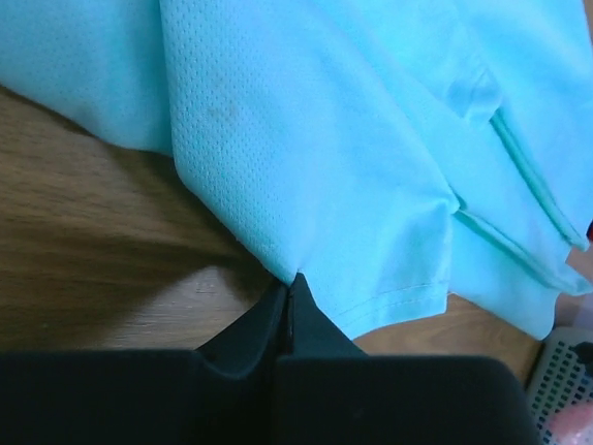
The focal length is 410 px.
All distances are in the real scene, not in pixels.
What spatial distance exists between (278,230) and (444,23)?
0.417 feet

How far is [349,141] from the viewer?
0.16 m

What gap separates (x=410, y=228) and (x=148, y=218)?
4.82 inches

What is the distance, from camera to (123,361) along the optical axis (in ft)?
0.11

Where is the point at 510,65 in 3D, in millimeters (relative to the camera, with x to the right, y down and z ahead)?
(130, -95, 242)

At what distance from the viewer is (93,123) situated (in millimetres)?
107

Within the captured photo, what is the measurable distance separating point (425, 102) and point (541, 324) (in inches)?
15.11

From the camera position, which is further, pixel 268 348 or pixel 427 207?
pixel 427 207

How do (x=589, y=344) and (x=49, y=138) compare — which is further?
(x=589, y=344)

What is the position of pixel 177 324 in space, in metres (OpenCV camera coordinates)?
(-0.044, 0.038, 0.148)

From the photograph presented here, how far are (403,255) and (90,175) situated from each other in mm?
139

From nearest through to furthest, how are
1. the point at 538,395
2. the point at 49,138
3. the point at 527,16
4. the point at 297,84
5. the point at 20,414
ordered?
the point at 20,414, the point at 49,138, the point at 297,84, the point at 527,16, the point at 538,395

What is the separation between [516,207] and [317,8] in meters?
0.23

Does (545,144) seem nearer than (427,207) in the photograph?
No

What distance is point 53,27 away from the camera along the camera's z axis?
9.3 cm

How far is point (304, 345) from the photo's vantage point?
0.08 m

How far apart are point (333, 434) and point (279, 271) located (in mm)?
111

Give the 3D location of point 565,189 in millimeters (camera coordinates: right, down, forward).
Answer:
(262, -32, 384)

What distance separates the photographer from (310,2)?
0.437 feet

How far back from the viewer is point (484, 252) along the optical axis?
300mm

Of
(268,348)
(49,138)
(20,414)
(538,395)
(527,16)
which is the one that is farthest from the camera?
(538,395)

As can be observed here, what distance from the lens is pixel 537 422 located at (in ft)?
1.76

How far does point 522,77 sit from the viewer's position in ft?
0.85
